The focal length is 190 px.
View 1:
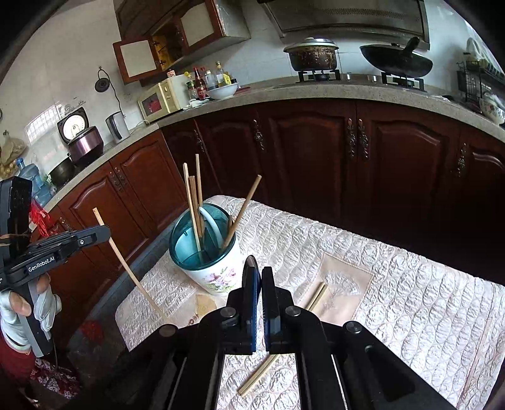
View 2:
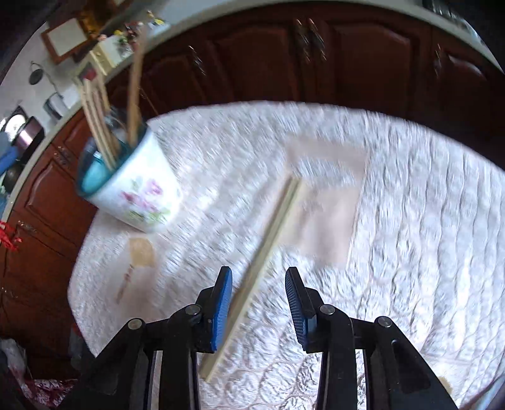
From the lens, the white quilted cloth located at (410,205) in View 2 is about 16.3 cm away.
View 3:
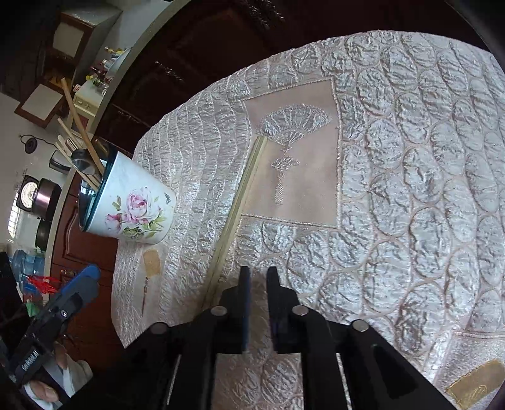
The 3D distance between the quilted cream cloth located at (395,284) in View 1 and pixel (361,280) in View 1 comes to 6.3 cm.
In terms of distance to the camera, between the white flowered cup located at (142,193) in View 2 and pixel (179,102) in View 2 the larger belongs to pixel (179,102) in View 2.
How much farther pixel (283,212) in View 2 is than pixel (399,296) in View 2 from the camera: 7.3 cm.
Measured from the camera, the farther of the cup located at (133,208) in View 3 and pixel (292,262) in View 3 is the cup located at (133,208) in View 3.
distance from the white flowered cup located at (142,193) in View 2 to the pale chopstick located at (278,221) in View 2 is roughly 15.3 cm
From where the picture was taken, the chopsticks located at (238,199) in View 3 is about 20.2 cm away.
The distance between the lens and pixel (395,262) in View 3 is 10.5 cm.
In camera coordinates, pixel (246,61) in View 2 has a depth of 50.3 cm.
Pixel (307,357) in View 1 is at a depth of 5.4 cm.
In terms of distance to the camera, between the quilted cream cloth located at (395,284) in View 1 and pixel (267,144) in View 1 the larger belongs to pixel (267,144) in View 1.
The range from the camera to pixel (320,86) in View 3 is 14.2 cm.
